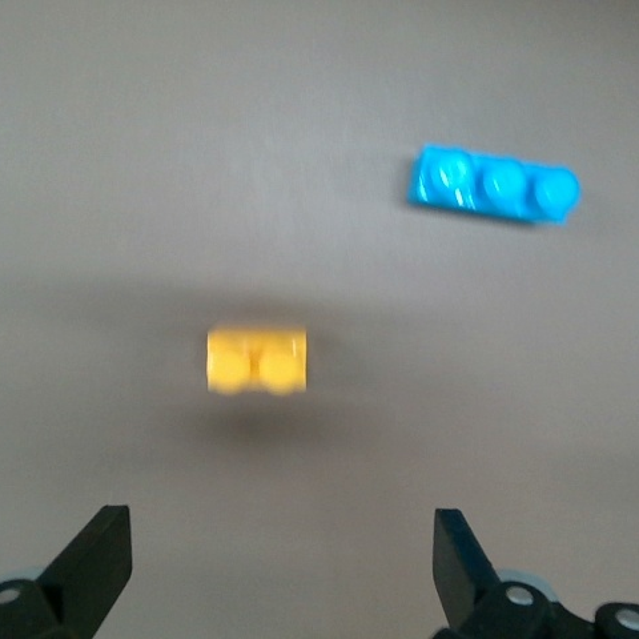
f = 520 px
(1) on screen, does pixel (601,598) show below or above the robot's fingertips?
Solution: Below.
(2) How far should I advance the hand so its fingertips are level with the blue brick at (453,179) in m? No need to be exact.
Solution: 0.15 m.
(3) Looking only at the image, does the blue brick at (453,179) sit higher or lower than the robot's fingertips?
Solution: Higher.
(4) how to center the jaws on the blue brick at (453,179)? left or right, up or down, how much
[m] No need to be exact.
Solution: Right 0.09 m, up 0.14 m.
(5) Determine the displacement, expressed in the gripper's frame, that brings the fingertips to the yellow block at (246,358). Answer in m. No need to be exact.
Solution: Left 0.03 m, up 0.03 m, forward 0.16 m.
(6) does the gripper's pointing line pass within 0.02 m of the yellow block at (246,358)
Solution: No.
